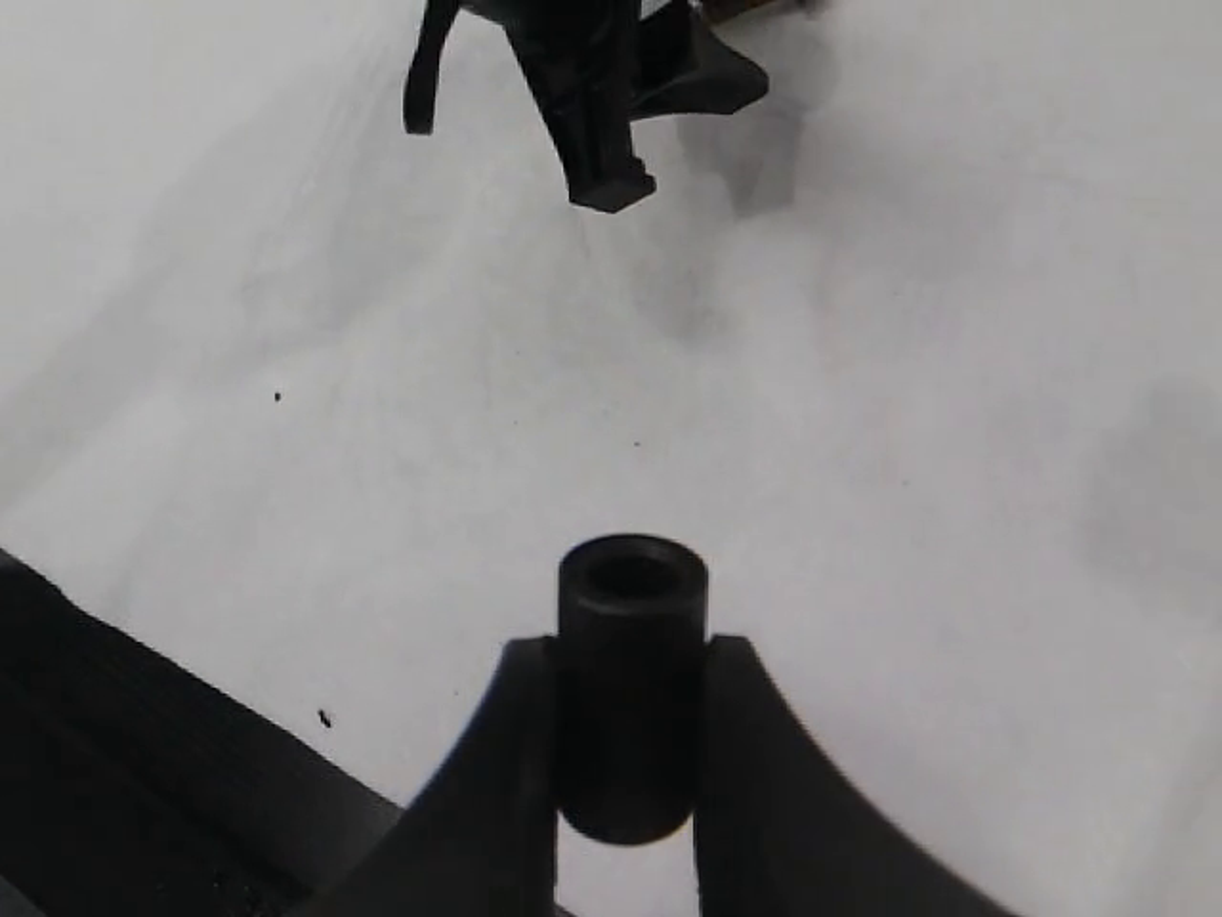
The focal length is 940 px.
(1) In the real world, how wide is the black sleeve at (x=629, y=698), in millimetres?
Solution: Around 16 mm
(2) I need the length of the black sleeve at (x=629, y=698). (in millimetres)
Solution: Around 35 mm
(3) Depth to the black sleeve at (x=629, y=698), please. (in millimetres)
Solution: Around 102 mm
